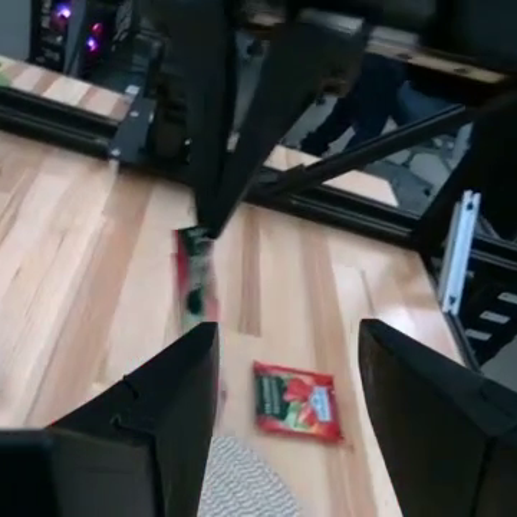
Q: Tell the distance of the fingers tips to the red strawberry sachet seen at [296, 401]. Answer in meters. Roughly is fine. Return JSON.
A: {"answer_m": 0.29}
